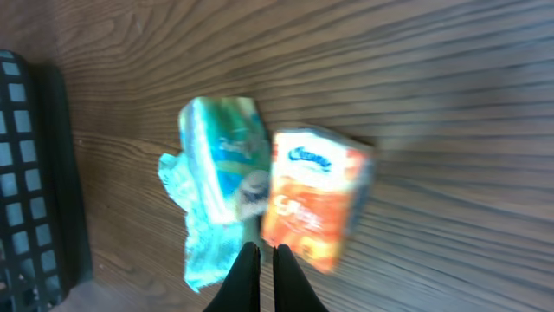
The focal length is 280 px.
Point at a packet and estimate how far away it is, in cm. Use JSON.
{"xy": [322, 168], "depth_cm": 14.4}
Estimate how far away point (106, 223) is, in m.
0.361
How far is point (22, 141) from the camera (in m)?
0.335
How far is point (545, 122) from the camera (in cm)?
11.6
